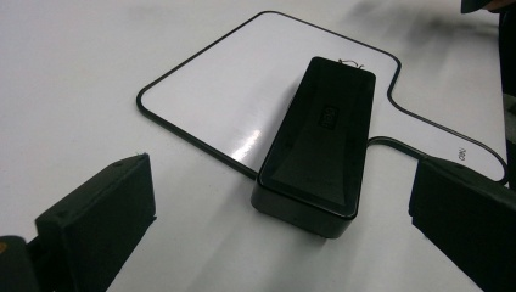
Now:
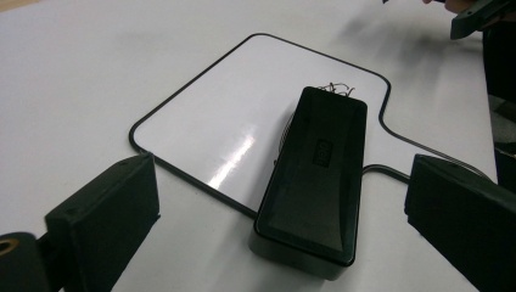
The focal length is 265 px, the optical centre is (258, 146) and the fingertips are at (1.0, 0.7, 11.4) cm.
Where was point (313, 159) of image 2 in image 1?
[319, 122]
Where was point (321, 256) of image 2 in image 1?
[323, 209]
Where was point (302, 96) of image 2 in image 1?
[310, 66]
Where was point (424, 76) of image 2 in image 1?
[432, 55]
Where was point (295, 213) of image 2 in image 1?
[298, 169]
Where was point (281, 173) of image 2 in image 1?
[286, 132]
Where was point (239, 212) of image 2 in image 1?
[242, 174]
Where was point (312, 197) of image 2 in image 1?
[316, 156]
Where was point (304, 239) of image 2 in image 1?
[307, 192]
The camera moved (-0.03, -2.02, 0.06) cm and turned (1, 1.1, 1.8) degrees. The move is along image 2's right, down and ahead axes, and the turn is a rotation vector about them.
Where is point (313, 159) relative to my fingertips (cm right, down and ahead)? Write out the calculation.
Match in image 1: (319, 122)
Lens distortion: small
Without the rotation = (319, 122) rotated by (-1, -1.1, -1.8) degrees = (313, 125)
Disparity in y = 125 - 159 = -34 px
Pixels from centre = 125 - 146 = -21 px
Depth = (focal length * move down - pixels from centre * move ahead) / disparity = (265 * (-2.02) - (-21) * 0.06) / (-34) = (-535.3 - (-1.26)) / (-34) = -534.04 / (-34) = 15.7 cm
Right of the camera = (x - centre x) * depth / focal length = (313 - 258) * 15.7 / 265 = 3.3 cm
Down from the camera = (y - centre y) * depth / focal length = (159 - 146) * 15.7 / 265 = 0.8 cm
From the fingertips = (right, down, depth) - fingertips = (3.3, 0.8, 15.7) - (1.0, 0.7, 11.4) = (2.3, 0.1, 4.3) cm
If I closed now, would that point be between the fingertips? no
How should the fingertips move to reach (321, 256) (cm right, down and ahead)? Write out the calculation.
Match in image 1: (323, 209)
Lens distortion: small
Without the rotation = (323, 209) rotated by (-1, -1.1, -1.8) degrees = (320, 212)
Disparity in y = 212 - 256 = -44 px
Pixels from centre = 212 - 146 = 66 px
Depth = (focal length * move down - pixels from centre * move ahead) / disparity = (265 * (-2.02) - 66 * 0.06) / (-44) = (-535.3 - 3.96) / (-44) = -539.26 / (-44) = 12.3 cm
Right of the camera = (x - centre x) * depth / focal length = (321 - 258) * 12.3 / 265 = 2.9 cm
Down from the camera = (y - centre y) * depth / focal length = (256 - 146) * 12.3 / 265 = 5.1 cm
From the fingertips = (right, down, depth) - fingertips = (2.9, 5.1, 12.3) - (1.0, 0.7, 11.4) = (1.9, 4.4, 0.9) cm
If I closed now, would that point be between the fingertips? no
